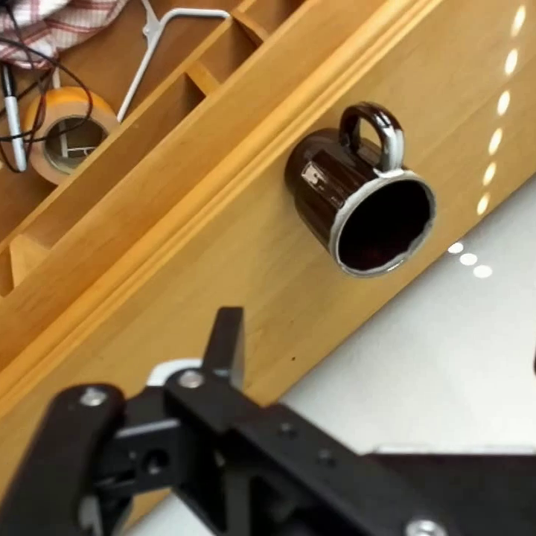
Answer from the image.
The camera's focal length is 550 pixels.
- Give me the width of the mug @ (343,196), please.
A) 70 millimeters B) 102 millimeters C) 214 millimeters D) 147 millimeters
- A) 70 millimeters
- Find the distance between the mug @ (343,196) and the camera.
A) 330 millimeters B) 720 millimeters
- A) 330 millimeters
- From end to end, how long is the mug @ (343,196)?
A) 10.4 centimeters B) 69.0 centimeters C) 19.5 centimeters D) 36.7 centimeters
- A) 10.4 centimeters
